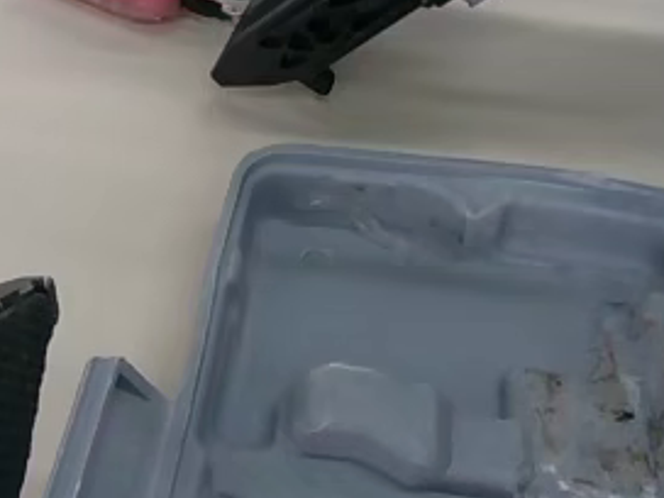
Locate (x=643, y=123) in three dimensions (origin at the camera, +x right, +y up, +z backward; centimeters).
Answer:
(9.4, 3.8, -29.5)

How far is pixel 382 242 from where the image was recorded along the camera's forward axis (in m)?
0.246

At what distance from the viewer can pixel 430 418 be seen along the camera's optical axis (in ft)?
0.665

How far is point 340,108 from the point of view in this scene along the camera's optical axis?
0.289 meters

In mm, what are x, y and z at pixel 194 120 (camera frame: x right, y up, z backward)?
(-42, 38, -282)

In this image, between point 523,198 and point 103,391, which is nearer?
point 103,391

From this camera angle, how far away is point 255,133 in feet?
0.920

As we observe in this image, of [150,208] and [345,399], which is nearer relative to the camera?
[345,399]

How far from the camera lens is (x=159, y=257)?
0.247 metres

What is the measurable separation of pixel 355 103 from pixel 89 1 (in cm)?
10.0

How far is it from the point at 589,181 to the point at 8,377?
185 millimetres

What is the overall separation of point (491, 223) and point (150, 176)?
0.094 meters

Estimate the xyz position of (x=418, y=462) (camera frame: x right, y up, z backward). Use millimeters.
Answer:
(17, -43, -197)

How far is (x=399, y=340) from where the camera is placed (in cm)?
22.5

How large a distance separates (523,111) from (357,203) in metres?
0.077

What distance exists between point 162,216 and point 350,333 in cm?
6.5

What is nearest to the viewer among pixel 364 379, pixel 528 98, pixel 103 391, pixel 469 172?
pixel 103 391

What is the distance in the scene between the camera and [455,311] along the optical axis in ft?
0.764

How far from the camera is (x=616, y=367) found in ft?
0.729

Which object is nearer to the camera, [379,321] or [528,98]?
[379,321]

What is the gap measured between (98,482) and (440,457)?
0.227ft

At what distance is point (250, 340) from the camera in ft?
0.725

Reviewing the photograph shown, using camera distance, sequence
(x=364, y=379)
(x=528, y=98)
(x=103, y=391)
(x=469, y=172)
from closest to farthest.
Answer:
(x=103, y=391) < (x=364, y=379) < (x=469, y=172) < (x=528, y=98)
